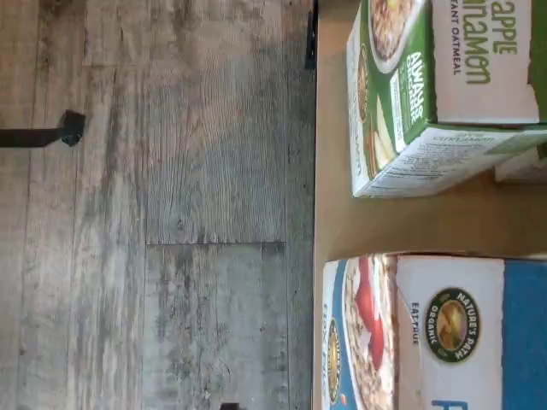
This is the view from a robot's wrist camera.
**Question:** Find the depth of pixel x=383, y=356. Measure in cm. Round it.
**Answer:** 22 centimetres

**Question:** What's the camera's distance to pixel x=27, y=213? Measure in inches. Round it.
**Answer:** 20 inches

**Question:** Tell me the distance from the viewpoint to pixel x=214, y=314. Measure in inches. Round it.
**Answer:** 19 inches

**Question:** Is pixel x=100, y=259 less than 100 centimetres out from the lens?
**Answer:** Yes

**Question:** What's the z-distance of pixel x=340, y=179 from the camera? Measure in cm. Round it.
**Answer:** 41 centimetres

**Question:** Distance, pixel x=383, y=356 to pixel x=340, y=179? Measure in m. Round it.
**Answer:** 0.21 metres

